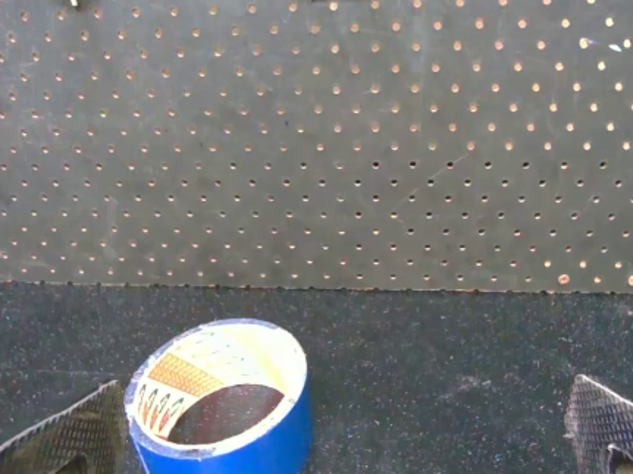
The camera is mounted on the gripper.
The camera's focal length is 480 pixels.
Give me the range from the camera to the spot at (414, 344).
A) 0.165 metres
B) 0.328 metres
=> B
Distance between the tape at (221, 404) and the spot at (594, 53) please
A) 0.931 metres
B) 0.316 metres
C) 0.542 metres
=> B
Is the spot at (376, 363) less than 0.2 metres away from where the picture was taken?
A) No
B) Yes
=> A
